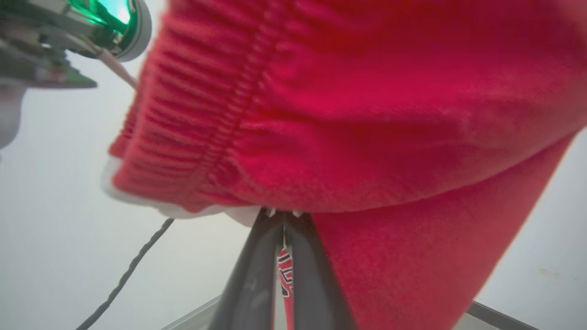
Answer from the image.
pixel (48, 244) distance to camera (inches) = 18.5
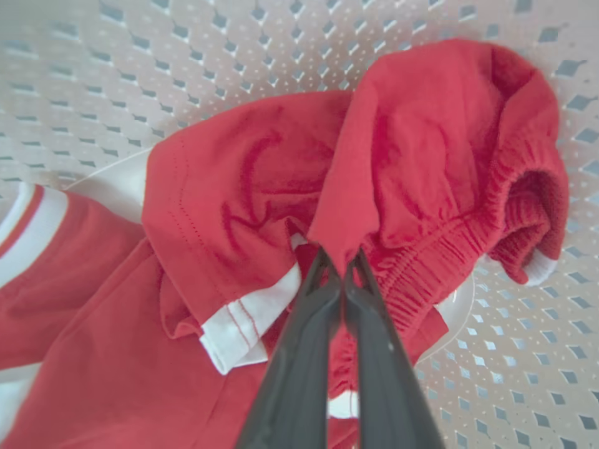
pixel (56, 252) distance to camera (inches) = 5.7
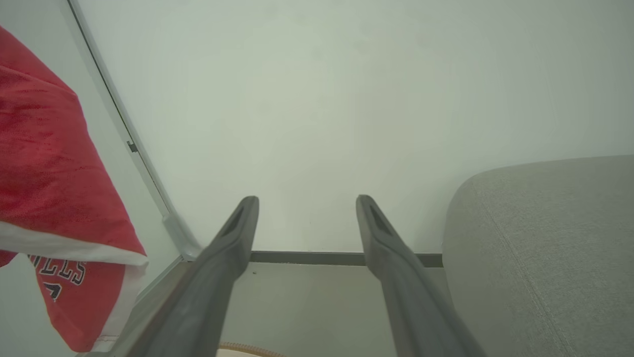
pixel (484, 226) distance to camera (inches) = 14.4
